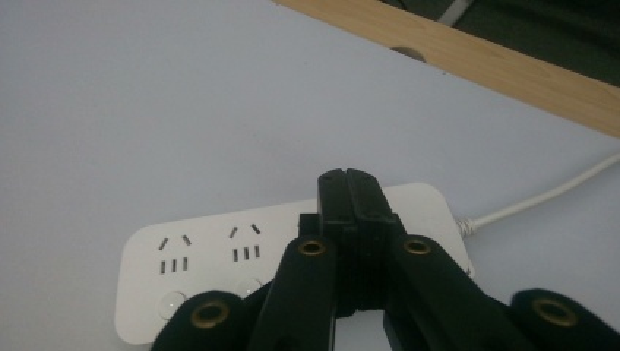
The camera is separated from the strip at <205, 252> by nineteen centimetres.
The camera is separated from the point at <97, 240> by twenty-two centimetres.
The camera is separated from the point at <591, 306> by twenty centimetres.
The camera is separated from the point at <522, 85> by thirty-one centimetres.
